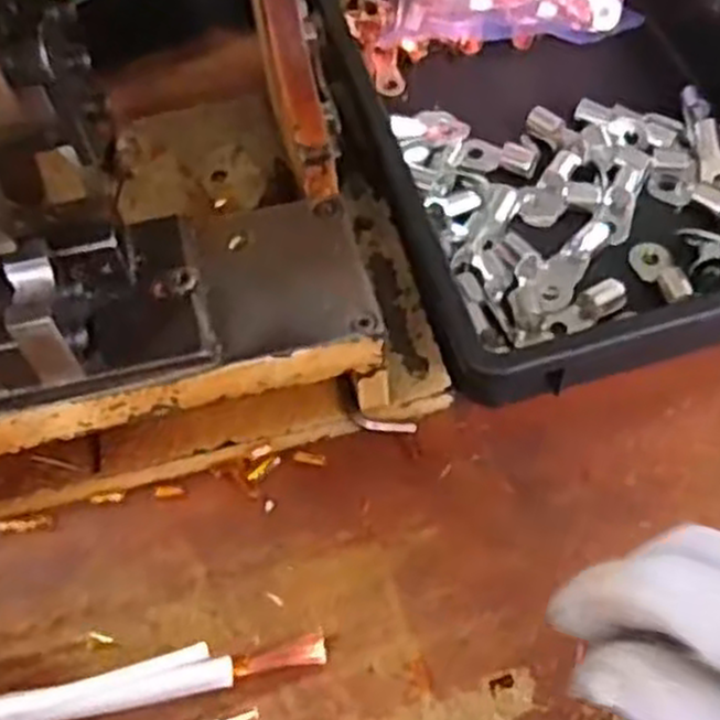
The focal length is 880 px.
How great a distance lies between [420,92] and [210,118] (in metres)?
0.139

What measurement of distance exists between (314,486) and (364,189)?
0.191m

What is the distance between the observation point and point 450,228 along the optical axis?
50.5 centimetres

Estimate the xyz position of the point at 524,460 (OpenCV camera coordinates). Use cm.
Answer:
(8.5, 5.2, 44.6)

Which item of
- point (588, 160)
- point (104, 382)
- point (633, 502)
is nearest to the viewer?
point (104, 382)

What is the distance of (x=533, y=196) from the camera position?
0.527 m

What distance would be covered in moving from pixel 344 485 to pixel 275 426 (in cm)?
4.6

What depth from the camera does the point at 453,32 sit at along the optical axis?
0.606 meters

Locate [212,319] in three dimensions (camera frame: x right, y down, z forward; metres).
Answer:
(-0.064, -0.018, 0.398)

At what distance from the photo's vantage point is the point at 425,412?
45.9 centimetres

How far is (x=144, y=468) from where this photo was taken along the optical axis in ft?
1.462

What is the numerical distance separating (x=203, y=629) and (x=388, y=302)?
0.195 metres

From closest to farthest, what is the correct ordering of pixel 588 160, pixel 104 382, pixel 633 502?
pixel 104 382 → pixel 633 502 → pixel 588 160

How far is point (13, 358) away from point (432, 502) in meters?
0.200

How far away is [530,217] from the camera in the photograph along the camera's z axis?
1.708 ft

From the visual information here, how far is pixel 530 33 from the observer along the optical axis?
1.964 ft

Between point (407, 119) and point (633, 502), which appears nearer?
point (633, 502)

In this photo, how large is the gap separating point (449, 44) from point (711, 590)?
452mm

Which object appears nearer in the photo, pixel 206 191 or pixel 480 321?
pixel 480 321

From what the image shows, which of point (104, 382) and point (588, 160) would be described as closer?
point (104, 382)

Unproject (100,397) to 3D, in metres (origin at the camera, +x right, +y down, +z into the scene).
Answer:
(-0.109, 0.016, 0.387)

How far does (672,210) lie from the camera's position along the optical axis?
1.712ft

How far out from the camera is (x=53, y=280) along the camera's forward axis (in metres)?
0.366
